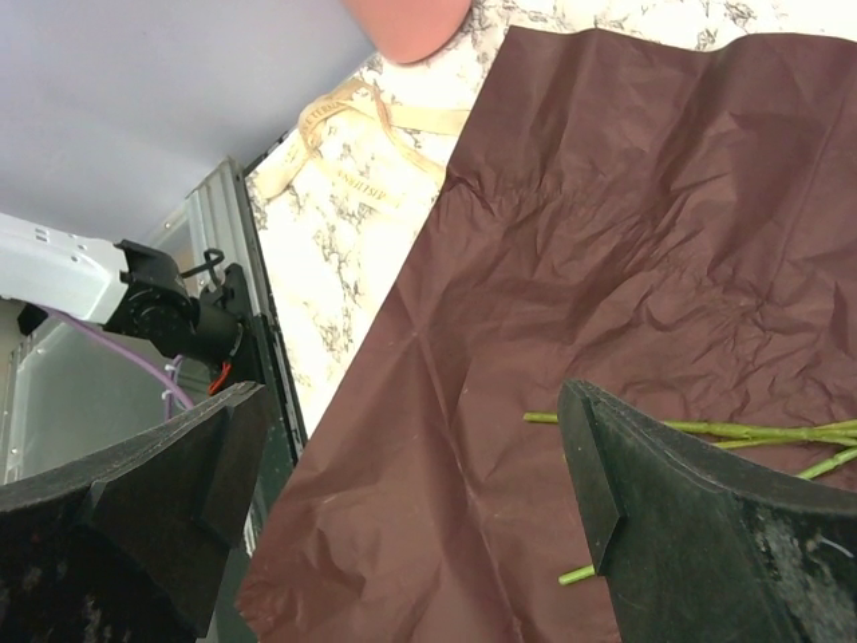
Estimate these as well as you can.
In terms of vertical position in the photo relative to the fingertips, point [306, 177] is further up.
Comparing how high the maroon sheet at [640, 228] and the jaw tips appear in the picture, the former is higher.
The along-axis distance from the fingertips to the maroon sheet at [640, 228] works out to 21 cm.
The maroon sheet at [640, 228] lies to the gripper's right.
